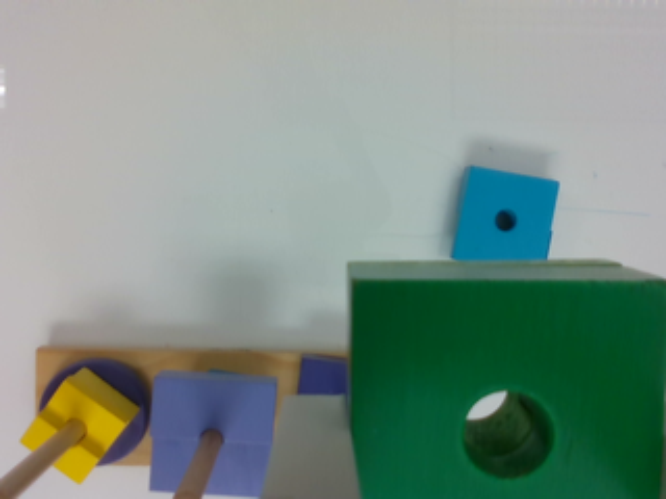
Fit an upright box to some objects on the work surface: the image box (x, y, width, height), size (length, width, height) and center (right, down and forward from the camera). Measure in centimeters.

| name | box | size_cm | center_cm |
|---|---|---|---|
| blue block | [452, 166, 108, 94] | [7.0, 6.8, 2.6] | [12.9, -2.4, 49.1] |

